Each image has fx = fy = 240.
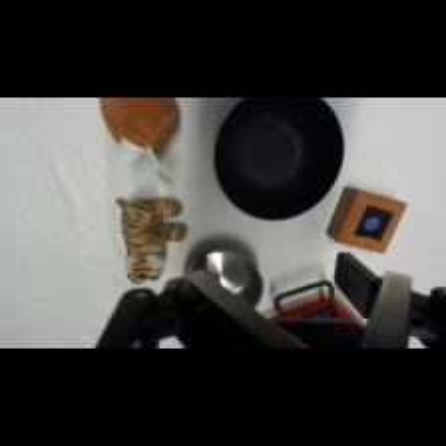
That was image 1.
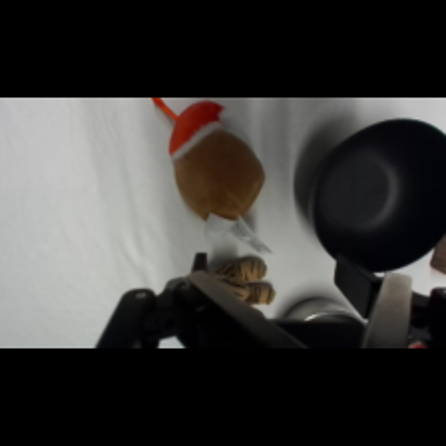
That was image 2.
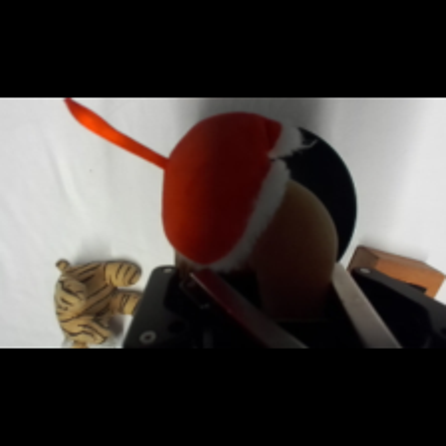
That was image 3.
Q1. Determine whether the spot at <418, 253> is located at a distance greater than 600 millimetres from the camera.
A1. No

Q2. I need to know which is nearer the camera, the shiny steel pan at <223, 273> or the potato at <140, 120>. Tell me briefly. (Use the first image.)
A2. The nearer one is the potato.

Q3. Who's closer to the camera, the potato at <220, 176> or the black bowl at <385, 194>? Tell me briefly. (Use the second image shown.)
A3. The closer one is the potato.

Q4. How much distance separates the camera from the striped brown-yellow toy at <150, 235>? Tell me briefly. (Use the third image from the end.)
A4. Approximately 350 millimetres.

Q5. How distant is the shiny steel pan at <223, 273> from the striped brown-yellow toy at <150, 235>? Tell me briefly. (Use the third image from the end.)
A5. approx 155 millimetres

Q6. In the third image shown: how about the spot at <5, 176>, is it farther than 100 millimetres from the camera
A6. Yes

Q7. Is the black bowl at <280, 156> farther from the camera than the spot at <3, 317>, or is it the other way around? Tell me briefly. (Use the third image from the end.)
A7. The spot at <3, 317>, it's more distant.

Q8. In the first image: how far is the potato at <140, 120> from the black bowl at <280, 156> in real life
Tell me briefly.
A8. Looks like 210 millimetres.

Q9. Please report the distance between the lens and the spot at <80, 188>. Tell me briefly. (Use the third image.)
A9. 274 millimetres from the camera.

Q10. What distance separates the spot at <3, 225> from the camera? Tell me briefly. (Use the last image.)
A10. About 285 millimetres from the camera.

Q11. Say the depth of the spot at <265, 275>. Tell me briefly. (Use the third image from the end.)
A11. Roughly 446 millimetres.

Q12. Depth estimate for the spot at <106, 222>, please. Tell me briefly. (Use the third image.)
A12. About 285 millimetres from the camera.

